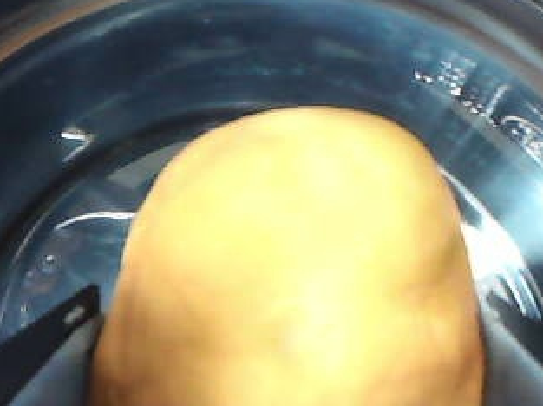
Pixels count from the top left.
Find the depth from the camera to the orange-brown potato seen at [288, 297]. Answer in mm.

About 96 millimeters.

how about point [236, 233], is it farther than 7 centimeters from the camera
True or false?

True.

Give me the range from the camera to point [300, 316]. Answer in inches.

About 3.8 inches.

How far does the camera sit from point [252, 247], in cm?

About 9.9 centimeters.

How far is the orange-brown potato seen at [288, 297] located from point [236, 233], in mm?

About 11 millimeters.

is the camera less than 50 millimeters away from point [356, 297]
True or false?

False.

